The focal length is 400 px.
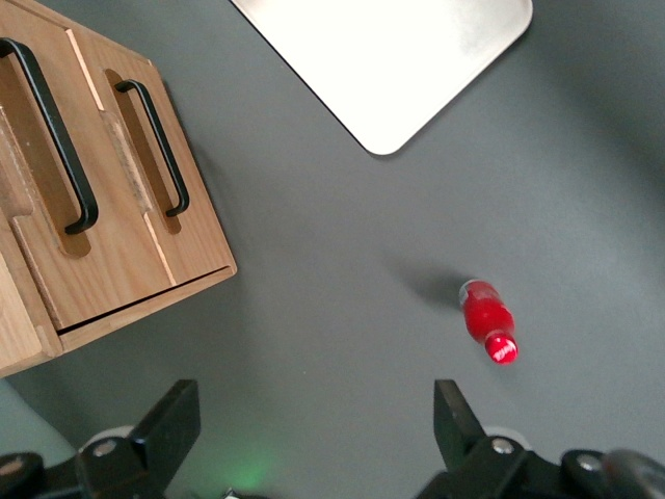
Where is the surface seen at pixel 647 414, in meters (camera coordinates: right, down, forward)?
(0.425, 0.226, 0.544)

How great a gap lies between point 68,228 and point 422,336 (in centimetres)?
45.6

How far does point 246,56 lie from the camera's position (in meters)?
0.568

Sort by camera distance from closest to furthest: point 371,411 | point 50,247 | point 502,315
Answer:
1. point 50,247
2. point 502,315
3. point 371,411

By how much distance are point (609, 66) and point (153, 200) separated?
1.882 feet

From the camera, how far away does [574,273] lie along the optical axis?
532mm

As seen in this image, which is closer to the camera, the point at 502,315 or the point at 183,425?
the point at 183,425

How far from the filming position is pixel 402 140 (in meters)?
0.544

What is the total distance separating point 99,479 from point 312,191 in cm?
51.6

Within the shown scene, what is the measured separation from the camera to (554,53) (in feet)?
1.618

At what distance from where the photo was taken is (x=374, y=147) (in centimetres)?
55.2

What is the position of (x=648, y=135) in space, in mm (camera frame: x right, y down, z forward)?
(383, -141, 488)

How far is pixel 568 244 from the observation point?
52.7 cm

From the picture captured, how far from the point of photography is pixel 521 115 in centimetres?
51.2

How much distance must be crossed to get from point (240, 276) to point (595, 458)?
57.7 cm

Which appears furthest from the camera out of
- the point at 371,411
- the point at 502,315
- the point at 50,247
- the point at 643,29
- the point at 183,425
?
the point at 371,411

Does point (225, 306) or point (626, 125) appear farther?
point (225, 306)

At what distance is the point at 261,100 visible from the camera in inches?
22.63

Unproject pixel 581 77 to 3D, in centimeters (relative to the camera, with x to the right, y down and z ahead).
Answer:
(30.2, -21.4, 49.2)

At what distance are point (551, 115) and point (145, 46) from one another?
0.582 meters

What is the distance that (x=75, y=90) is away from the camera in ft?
1.369

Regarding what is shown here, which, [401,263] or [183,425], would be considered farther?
[401,263]

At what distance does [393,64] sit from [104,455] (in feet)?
1.782
